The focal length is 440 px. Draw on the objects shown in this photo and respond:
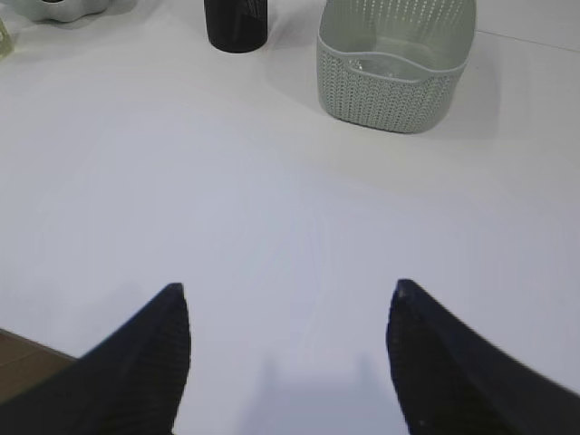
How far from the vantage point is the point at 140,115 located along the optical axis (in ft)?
1.590

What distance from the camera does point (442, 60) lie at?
54.8 cm

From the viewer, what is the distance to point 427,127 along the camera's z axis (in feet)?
1.573

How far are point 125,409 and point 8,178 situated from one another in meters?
0.427

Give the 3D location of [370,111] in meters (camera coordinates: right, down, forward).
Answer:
(0.081, -0.092, 0.464)

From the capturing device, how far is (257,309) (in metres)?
0.350

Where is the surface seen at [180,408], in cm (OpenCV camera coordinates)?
(-7.5, 14.1, 30.3)

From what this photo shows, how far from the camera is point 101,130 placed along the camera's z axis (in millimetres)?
467

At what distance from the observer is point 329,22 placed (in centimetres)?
48.7

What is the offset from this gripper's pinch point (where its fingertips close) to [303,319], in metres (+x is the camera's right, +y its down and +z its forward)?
(0.010, 0.067, 0.225)

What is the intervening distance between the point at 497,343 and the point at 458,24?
1.201 feet

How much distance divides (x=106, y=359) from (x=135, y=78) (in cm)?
50.1

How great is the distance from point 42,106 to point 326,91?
31.1cm

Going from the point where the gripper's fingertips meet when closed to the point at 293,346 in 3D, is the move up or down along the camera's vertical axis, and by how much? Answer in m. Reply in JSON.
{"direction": "down", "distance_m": 0.084}

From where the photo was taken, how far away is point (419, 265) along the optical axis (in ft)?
1.248

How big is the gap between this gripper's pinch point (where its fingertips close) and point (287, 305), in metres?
0.239

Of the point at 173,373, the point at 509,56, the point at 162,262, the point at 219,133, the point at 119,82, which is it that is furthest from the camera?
the point at 509,56

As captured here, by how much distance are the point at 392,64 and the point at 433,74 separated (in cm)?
3.8

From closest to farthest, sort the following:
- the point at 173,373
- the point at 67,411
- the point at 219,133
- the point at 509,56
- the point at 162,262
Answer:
the point at 67,411 < the point at 173,373 < the point at 162,262 < the point at 219,133 < the point at 509,56

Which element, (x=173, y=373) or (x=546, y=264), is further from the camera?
(x=546, y=264)

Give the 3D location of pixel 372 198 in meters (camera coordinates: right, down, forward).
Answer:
(0.077, -0.002, 0.425)

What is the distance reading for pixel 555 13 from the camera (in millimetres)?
652

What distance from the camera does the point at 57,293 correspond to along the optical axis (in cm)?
35.2

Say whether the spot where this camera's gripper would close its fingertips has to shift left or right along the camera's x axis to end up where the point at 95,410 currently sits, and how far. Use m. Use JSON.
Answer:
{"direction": "left", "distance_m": 0.027}

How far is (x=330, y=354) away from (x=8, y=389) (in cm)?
22.7

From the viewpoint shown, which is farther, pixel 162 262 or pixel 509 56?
pixel 509 56
